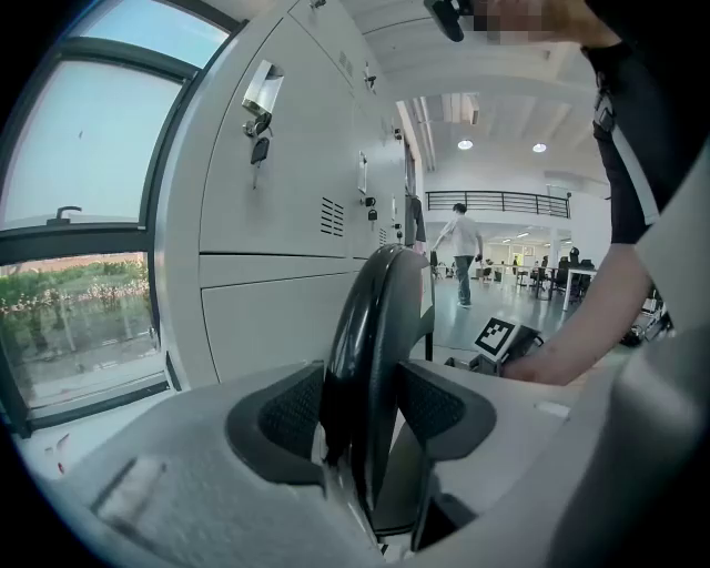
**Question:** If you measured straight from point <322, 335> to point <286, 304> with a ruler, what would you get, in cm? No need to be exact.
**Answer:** Looks like 10 cm.

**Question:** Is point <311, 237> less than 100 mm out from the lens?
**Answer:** no

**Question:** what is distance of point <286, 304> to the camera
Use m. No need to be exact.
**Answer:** 0.21 m, roughly.

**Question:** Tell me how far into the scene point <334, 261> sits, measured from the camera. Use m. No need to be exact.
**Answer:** It's roughly 0.30 m from the lens.

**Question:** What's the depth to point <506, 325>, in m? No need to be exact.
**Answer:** Around 0.20 m.

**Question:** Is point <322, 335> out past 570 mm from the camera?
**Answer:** no

